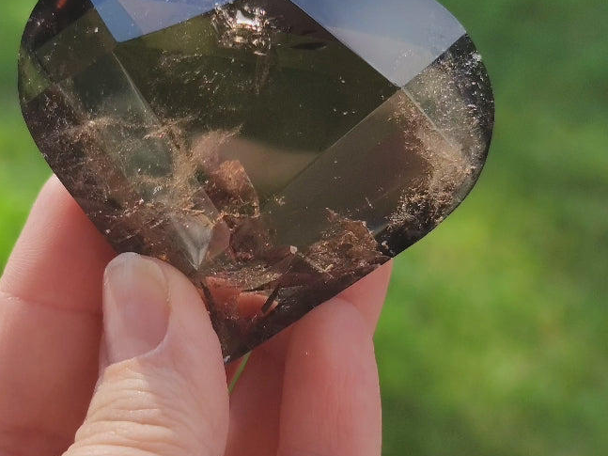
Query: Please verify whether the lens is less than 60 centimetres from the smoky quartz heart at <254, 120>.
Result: Yep
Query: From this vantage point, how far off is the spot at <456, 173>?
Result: 23.8 centimetres
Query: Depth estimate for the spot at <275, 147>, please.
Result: 23.7 centimetres
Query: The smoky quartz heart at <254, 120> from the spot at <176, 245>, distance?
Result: 2.2 centimetres
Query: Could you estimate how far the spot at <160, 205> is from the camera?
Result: 23.6 centimetres
